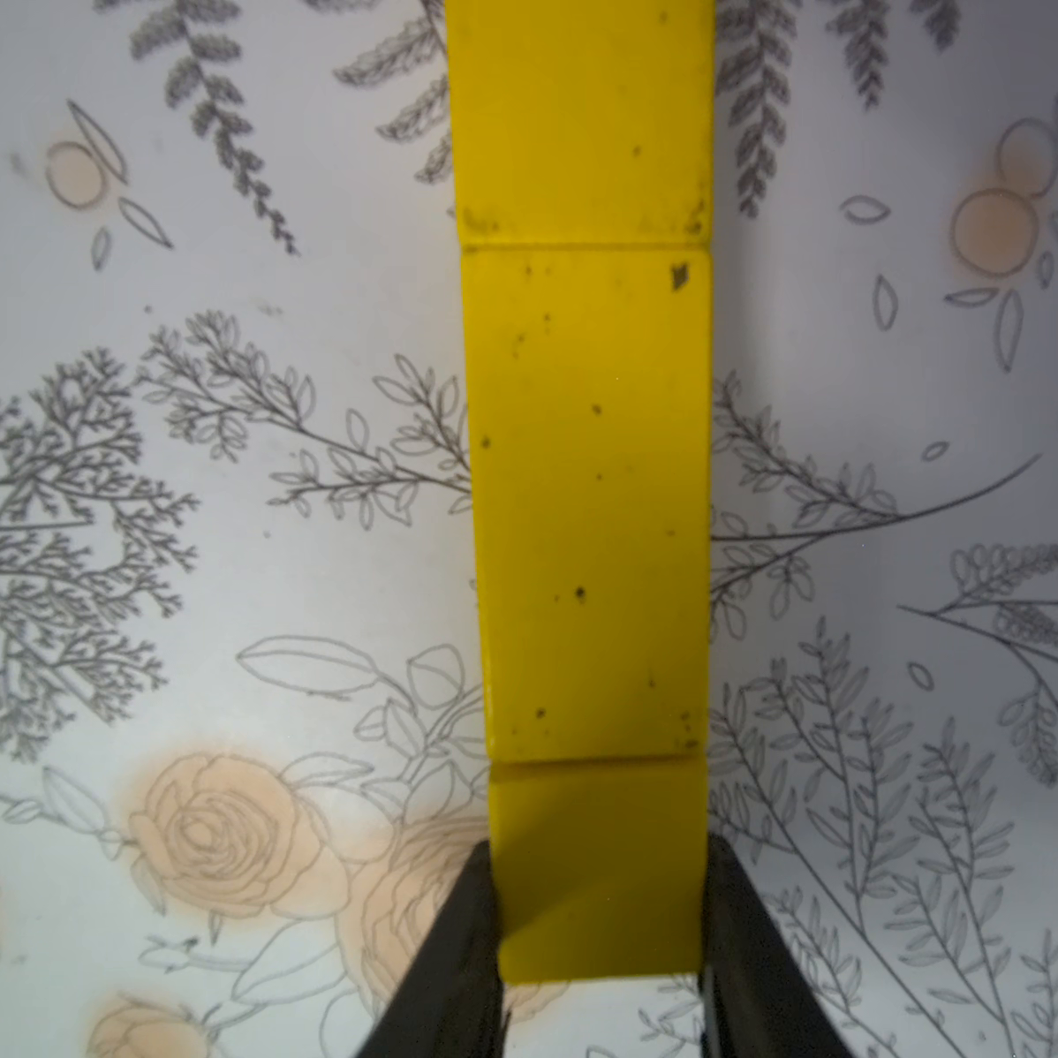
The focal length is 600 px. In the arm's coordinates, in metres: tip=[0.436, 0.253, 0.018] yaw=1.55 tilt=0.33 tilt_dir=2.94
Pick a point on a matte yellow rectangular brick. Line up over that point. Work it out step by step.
Matte yellow rectangular brick: pixel (578, 82)
Going straight down, the gripper lands at: (598, 873)
Offset right in the picture ≈ -0.003 m
Offset up in the picture ≈ 0.101 m
Picture right, in the arm's axes = (cos(yaw), sin(yaw)) = (cos(1.55), sin(1.55)) = (0.021, 1.000)
Picture up, in the arm's axes = (-sin(yaw), cos(yaw)) = (-1.000, 0.021)
Move = offset right × picture right + offset up × picture up = -0.003 × (0.021, 1.000) + 0.101 × (-1.000, 0.021) = (-0.101, -0.001) m
Target = tip + move = (0.436, 0.253) + (-0.101, -0.001) = (0.335, 0.252) m
Length of the move = √((-0.101)² + (-0.001)²) = 0.101 m
Lined up already (within 0.02 m)? 0.101 ≥ 0.02, so no
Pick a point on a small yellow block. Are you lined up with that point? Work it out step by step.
Small yellow block: pixel (595, 826)
Going straight down, the gripper lands at: (598, 873)
Offset right in the picture ≈ 0.000 m
Offset up in the picture ≈ 0.016 m
Picture right, in the arm's axes = (cos(yaw), sin(yaw)) = (cos(1.55), sin(1.55)) = (0.021, 1.000)
Picture up, in the arm's axes = (-sin(yaw), cos(yaw)) = (-1.000, 0.021)
Move = offset right × picture right + offset up × picture up = 0.000 × (0.021, 1.000) + 0.016 × (-1.000, 0.021) = (-0.016, 0.000) m
Target = tip + move = (0.436, 0.253) + (-0.016, 0.000) = (0.420, 0.253) m
Length of the move = √((-0.016)² + 0.000²) = 0.016 m
Lined up (within 0.02 m)? 0.016 < 0.02, so yes
